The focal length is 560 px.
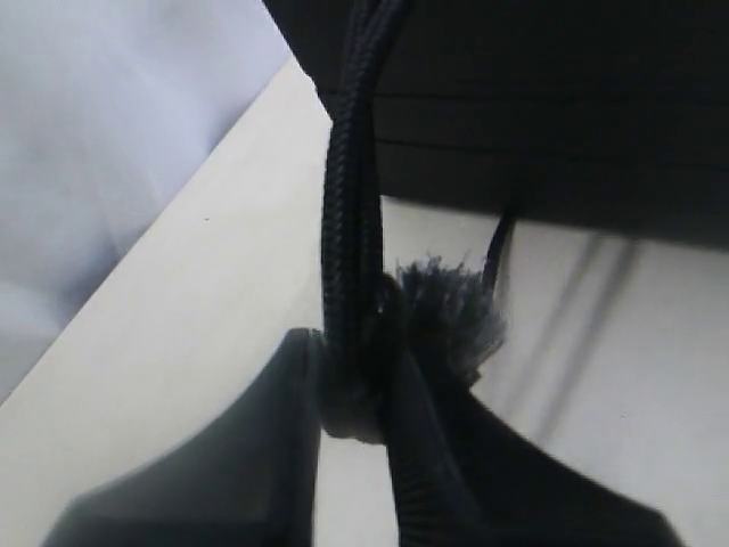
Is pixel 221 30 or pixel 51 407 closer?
pixel 51 407

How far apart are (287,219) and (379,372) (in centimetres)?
32.6

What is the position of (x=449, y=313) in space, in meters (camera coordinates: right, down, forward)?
(0.021, 0.016, 0.135)

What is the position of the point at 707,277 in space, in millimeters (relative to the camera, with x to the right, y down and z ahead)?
(169, 14, 278)

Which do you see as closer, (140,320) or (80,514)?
(80,514)

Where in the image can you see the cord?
(347, 228)

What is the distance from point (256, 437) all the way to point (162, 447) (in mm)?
320

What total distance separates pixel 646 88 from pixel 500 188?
0.370ft

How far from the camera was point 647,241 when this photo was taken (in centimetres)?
30.0

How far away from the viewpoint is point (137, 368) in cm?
40.8

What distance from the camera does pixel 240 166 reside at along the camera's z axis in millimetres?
514

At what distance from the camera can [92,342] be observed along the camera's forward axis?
17.58 inches

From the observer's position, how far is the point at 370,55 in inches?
4.81

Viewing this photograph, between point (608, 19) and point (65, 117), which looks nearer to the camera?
point (608, 19)

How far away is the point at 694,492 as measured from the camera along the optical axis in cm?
22.9

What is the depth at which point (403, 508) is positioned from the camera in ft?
0.310

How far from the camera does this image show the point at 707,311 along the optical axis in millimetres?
268

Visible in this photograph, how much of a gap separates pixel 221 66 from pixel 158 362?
0.293 m
